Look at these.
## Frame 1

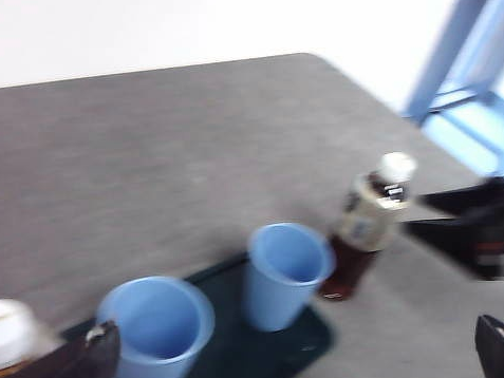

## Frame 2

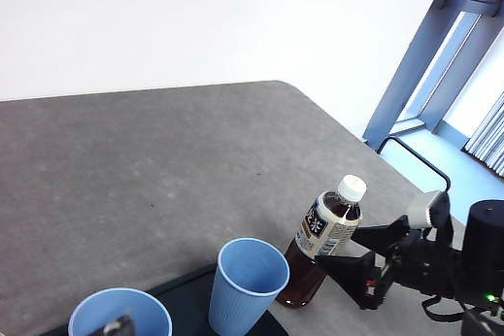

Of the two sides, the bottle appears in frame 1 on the right.
